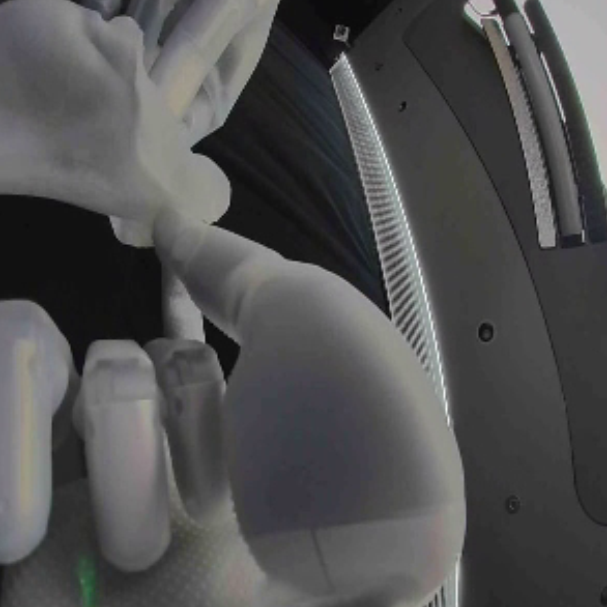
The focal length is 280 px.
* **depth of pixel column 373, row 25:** 2.16 m.
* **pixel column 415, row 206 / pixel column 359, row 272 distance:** 0.55 m.
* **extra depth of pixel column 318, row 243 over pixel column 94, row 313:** 0.70 m.
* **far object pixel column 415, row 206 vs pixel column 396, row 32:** Pixel column 396, row 32.
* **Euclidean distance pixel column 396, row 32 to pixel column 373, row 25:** 0.34 m.
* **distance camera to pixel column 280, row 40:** 1.74 m.
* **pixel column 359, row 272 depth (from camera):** 1.32 m.
